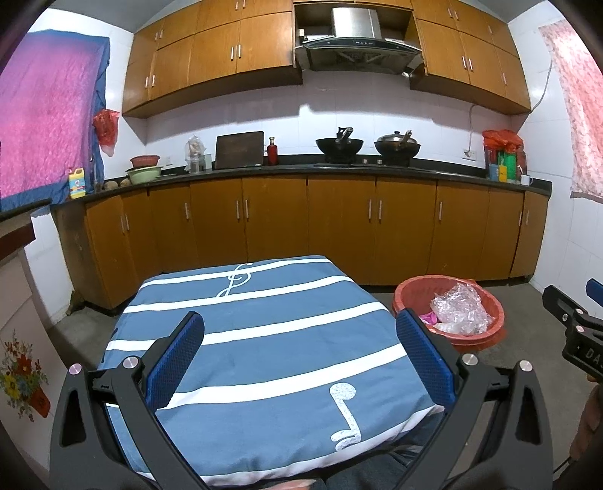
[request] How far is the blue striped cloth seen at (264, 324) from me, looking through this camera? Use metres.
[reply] 0.41 m
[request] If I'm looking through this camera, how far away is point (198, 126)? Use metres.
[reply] 1.75 m
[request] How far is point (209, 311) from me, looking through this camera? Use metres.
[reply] 0.44 m
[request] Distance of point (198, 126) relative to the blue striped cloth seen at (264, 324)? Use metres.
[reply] 2.00 m
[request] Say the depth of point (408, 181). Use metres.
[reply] 1.17 m
